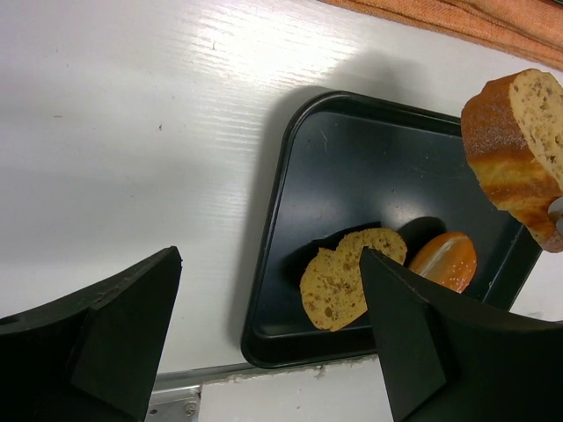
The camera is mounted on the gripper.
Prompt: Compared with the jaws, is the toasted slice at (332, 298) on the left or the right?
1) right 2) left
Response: 1

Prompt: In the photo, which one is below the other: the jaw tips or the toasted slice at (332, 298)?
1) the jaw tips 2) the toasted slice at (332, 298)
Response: 2

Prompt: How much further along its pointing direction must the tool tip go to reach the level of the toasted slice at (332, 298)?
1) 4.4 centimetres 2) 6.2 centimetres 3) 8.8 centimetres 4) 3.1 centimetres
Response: 1

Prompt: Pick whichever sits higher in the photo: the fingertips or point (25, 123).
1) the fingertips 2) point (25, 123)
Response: 2

